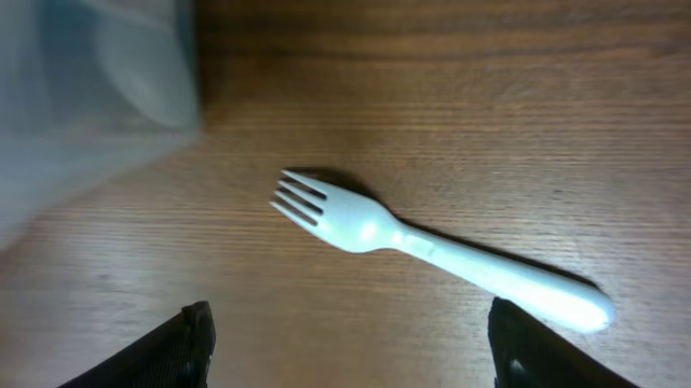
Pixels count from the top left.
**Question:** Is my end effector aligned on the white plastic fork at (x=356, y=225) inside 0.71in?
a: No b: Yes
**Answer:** b

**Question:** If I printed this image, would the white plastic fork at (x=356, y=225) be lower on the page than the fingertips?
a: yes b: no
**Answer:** b

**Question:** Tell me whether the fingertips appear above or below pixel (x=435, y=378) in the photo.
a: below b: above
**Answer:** b

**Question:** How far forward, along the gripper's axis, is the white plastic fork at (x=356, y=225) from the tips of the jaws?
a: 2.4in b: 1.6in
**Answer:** a

